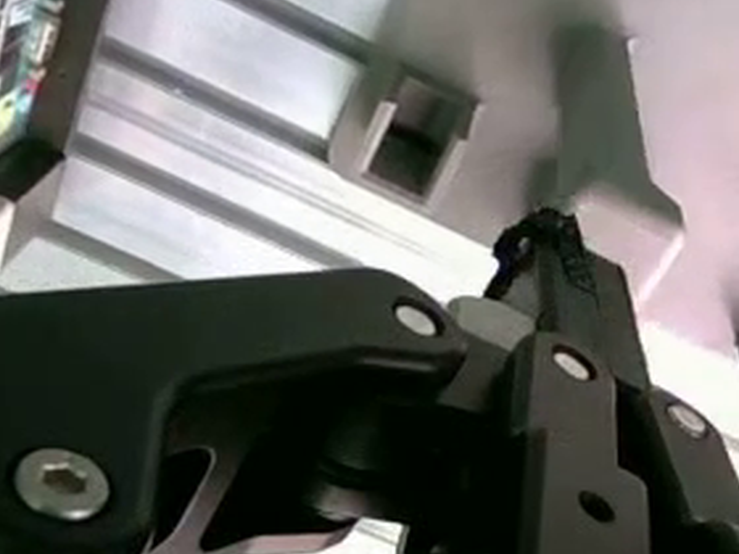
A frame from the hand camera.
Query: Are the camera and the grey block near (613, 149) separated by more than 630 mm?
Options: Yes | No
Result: No
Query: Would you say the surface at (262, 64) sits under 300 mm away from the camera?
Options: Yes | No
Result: No
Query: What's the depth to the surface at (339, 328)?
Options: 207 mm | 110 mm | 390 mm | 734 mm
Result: 110 mm
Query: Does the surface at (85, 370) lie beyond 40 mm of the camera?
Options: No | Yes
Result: Yes
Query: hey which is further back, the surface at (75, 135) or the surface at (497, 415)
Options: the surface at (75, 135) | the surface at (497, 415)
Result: the surface at (75, 135)
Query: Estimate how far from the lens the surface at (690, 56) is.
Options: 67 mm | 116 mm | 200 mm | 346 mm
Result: 346 mm
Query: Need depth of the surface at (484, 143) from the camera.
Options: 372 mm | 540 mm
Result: 372 mm
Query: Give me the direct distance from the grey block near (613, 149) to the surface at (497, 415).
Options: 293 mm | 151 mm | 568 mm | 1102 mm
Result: 151 mm
